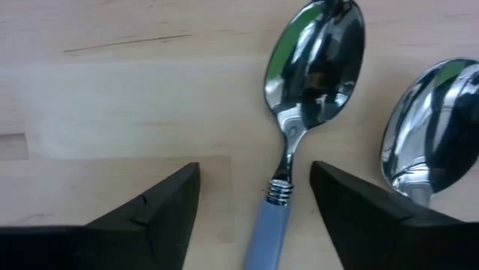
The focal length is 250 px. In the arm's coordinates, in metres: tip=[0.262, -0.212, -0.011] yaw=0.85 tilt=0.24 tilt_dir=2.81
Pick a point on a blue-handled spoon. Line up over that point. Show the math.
Blue-handled spoon: at (304, 97)
Where the gripper would land: (261, 170)
Offset right in the picture ≈ 0.017 m
Offset up in the picture ≈ 0.035 m
Picture right, in the arm's axes = (cos(yaw), sin(yaw)) = (cos(0.85), sin(0.85)) = (0.660, 0.751)
Picture up, in the arm's axes = (-sin(yaw), cos(yaw)) = (-0.751, 0.660)
Move = offset right × picture right + offset up × picture up = 0.017 × (0.660, 0.751) + 0.035 × (-0.751, 0.660) = (-0.015, 0.036) m
Goal = tip + move = (0.262, -0.212) + (-0.015, 0.036) = (0.247, -0.176) m
Distance to move = √((-0.015)² + 0.036²) = 0.039 m
Already lined up (within 0.02 m)? 0.039 ≥ 0.02, so no
